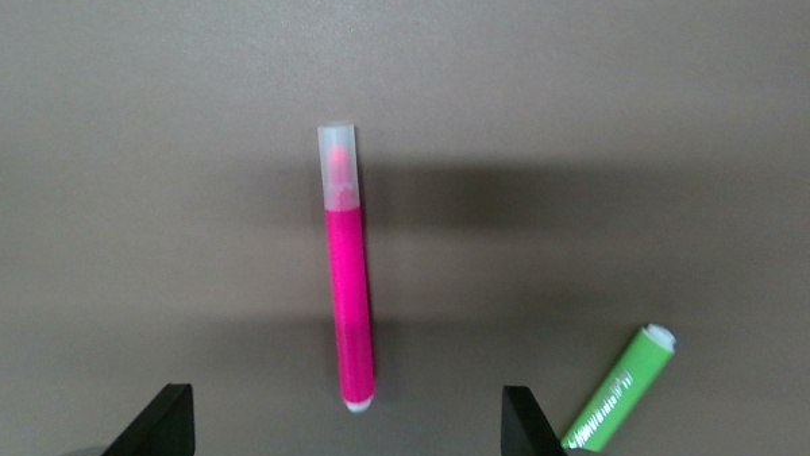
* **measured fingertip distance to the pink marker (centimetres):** 7.0
